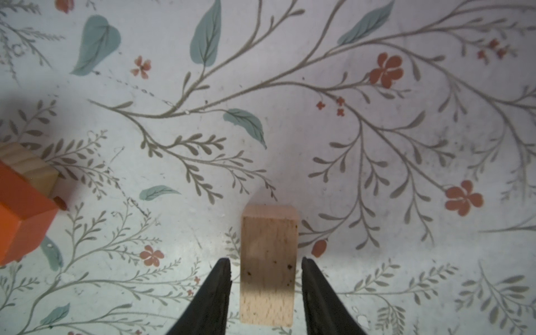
- tool tip to the plain tan wood block at <268, 246>, in tool frame
- right by 0.002 m, then up by 0.009 m, then forward by 0.006 m
- What's the distance from my viewpoint to the grooved tan block at <45, 173>?
- 0.108 m
- need to line the fingers up with the grooved tan block at <45, 173>, which way, left or right?
- left
- In the gripper's frame of reference, is the grooved tan block at <45, 173> up or down from the jaws' axis, and how much?
- up by 0.034 m
